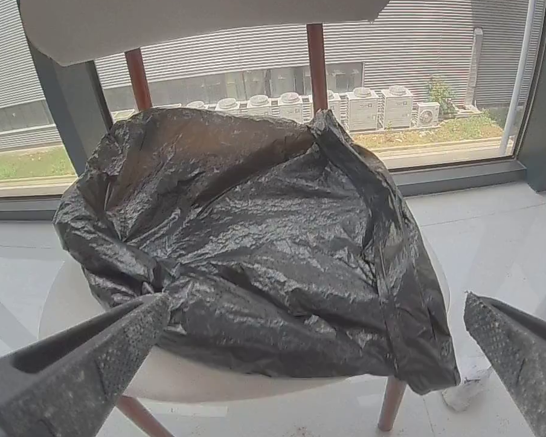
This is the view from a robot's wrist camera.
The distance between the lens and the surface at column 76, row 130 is 782 mm.
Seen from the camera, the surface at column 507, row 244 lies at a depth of 758 mm.
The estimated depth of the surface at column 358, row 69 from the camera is 775 mm.
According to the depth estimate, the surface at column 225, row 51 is 763 mm from the camera.
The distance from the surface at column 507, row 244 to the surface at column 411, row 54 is 611 mm.
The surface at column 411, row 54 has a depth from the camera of 738 mm.
